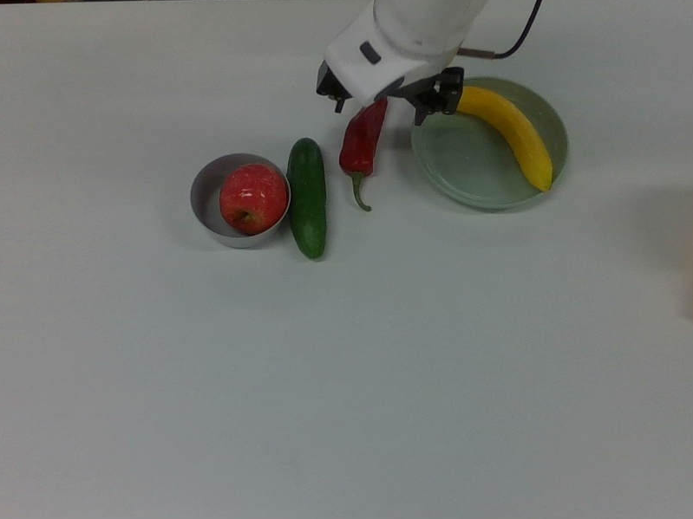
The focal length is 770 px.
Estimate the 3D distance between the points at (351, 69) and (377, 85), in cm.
2.6
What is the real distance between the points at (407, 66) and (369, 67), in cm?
3.3
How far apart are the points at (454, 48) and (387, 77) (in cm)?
6.5
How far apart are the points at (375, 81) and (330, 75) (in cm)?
12.6
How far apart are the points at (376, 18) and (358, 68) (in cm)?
4.5
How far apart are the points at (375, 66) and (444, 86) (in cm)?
15.0
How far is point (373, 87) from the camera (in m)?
0.667
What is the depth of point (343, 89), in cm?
81.5
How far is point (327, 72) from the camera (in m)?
0.777
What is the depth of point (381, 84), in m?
0.666
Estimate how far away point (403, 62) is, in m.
0.664
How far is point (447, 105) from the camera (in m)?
0.818
